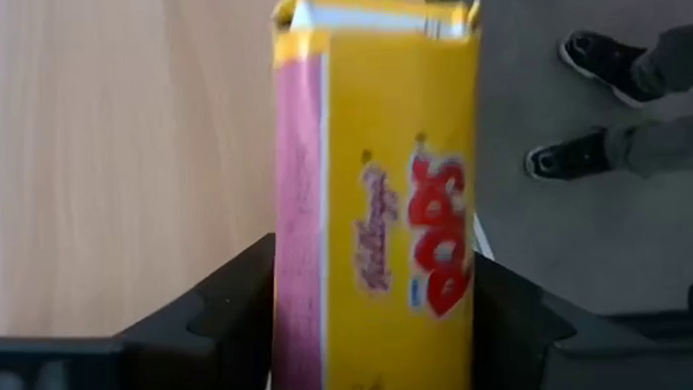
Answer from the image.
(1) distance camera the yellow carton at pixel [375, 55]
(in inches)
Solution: 2.7
